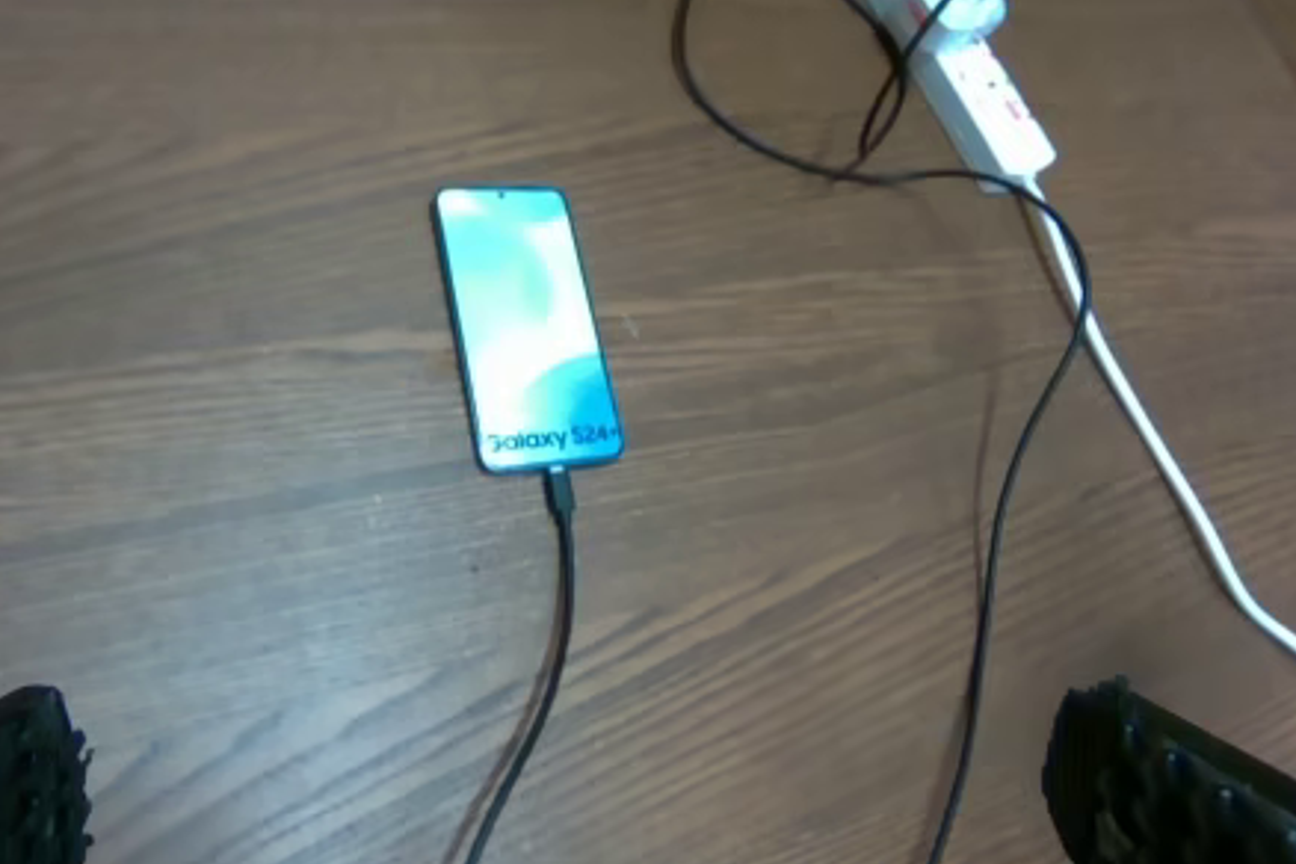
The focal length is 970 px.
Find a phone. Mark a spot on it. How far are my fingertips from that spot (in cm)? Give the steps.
Where the fingertips would meet: at (539, 741), depth ≈ 9.5 cm
Phone: at (542, 412), depth ≈ 47.8 cm
Forward = object depth − fingertip depth = 47.8 − 9.5 = 38.3 cm
Right of the fingertips ≈ -0.2 cm
Down from the fingertips ≈ -2.8 cm
Straight-line distance = √(forward² + right² + down²) = √(38.3² + (-0.2)² + (-2.8)²) = 38.4 cm
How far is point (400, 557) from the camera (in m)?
0.434
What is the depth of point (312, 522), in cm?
42.7
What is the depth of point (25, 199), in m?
0.442
